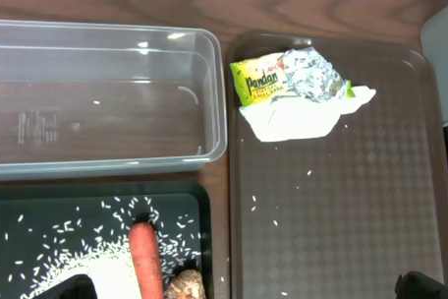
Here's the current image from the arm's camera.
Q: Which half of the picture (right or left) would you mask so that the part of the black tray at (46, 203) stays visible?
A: right
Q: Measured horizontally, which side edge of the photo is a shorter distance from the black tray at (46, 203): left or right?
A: left
